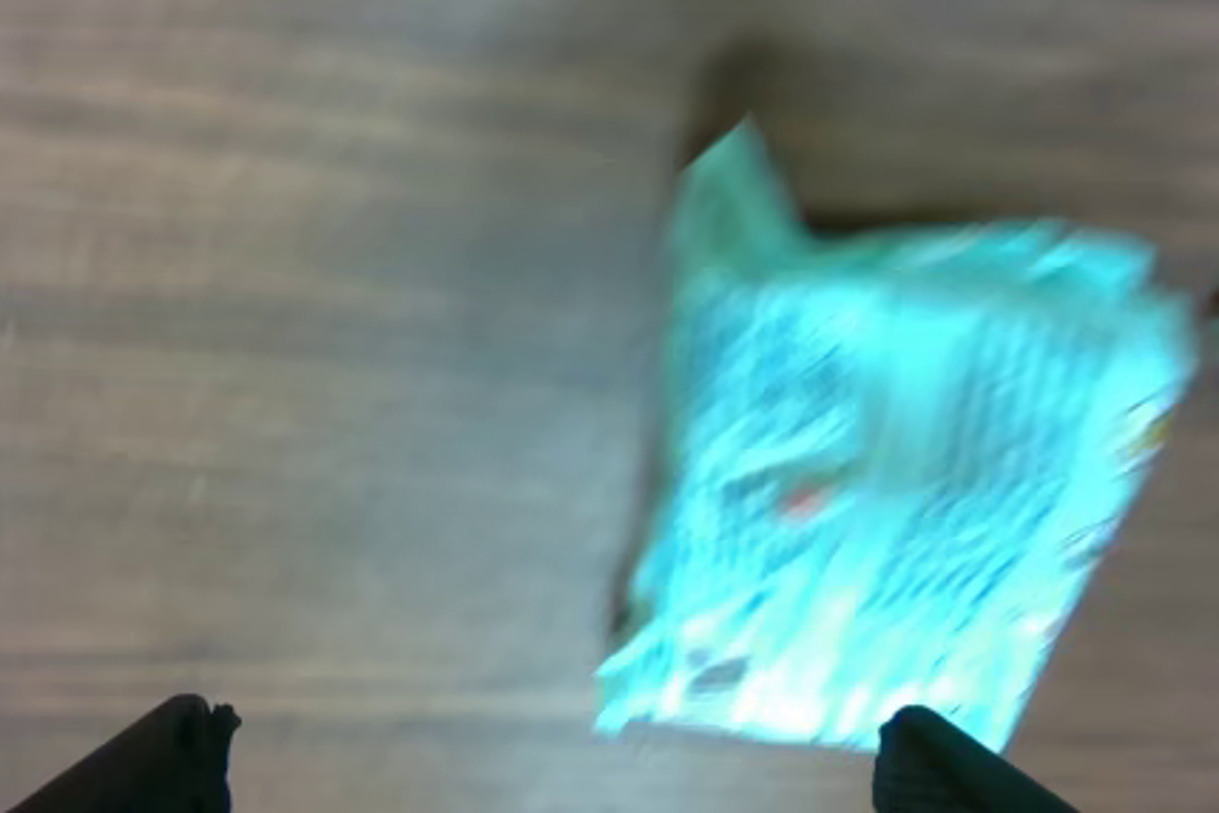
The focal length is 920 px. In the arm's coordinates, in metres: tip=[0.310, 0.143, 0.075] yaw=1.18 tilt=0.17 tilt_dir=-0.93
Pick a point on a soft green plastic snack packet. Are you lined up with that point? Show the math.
Soft green plastic snack packet: at (933, 373)
Spot straight below the gripper: (616, 358)
Offset right in the image: about 0.046 m
Offset up in the image: about 0.016 m
Image right, in the arm's axes = (cos(yaw), sin(yaw)) = (cos(1.18), sin(1.18)) = (0.381, 0.925)
Image up, in the arm's axes = (-sin(yaw), cos(yaw)) = (-0.925, 0.381)
Move = offset right * image right + offset up * image up = 0.046 * (0.381, 0.925) + 0.016 * (-0.925, 0.381) = (0.003, 0.049) m
Target = tip + move = (0.310, 0.143) + (0.003, 0.049) = (0.313, 0.192) m
Length of the move = sqrt(0.003^2 + 0.049^2) = 0.049 m
Lined up (within 0.02 m)? 0.049 >= 0.02, so no
